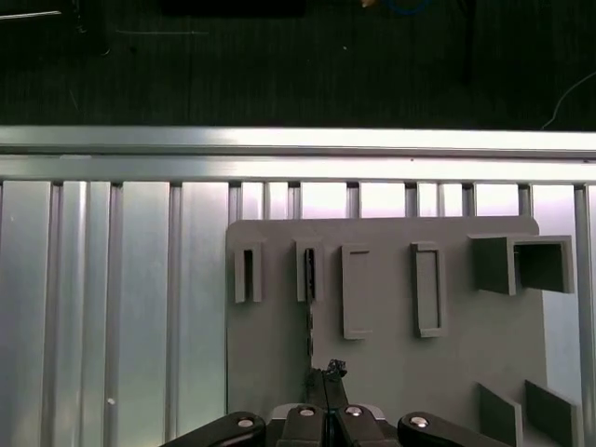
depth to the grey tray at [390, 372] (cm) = 23.8
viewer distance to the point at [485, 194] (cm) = 25.2
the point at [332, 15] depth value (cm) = 108.6
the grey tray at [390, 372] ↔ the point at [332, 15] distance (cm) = 111.6
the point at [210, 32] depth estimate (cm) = 106.7
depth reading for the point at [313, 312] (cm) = 23.9
